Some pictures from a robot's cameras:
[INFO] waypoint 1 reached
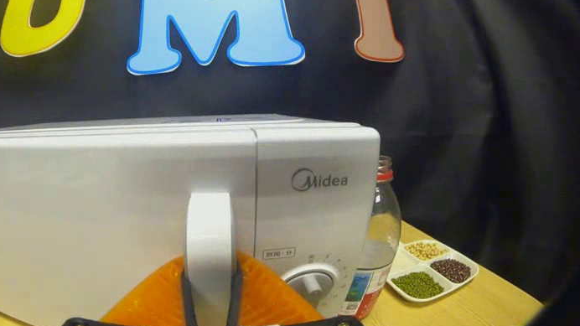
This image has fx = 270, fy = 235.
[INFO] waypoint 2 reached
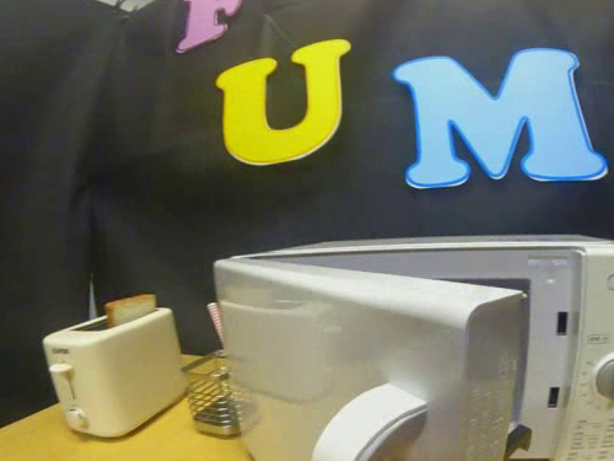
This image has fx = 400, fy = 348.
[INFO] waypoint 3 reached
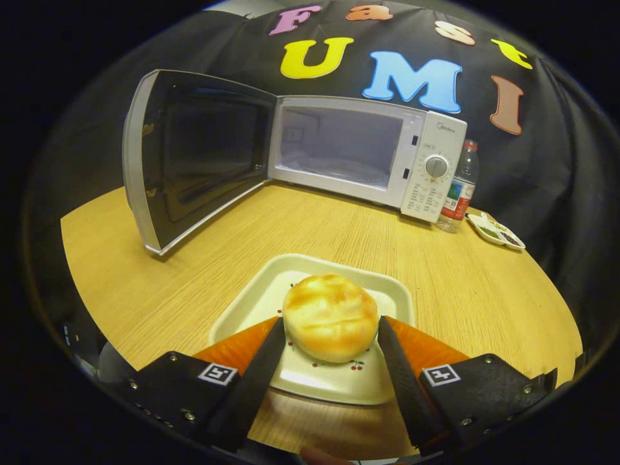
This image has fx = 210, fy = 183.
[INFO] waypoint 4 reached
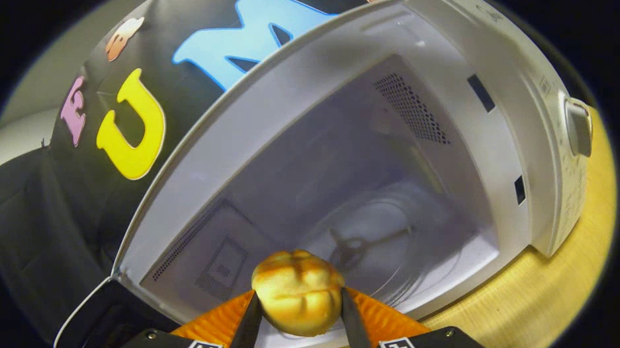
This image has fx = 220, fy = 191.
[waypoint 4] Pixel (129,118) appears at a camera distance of 17.2 inches.
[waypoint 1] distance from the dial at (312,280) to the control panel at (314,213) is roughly 1.8 inches
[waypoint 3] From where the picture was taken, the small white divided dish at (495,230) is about 15.2 inches away.
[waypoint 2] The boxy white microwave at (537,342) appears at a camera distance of 11.1 inches.
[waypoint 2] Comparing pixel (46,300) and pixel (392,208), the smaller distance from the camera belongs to pixel (392,208).
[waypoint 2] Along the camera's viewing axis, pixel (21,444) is 16.5 inches out.
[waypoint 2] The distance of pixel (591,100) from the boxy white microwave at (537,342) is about 21.9 inches.
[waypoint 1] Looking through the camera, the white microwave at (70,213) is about 4.2 inches away.
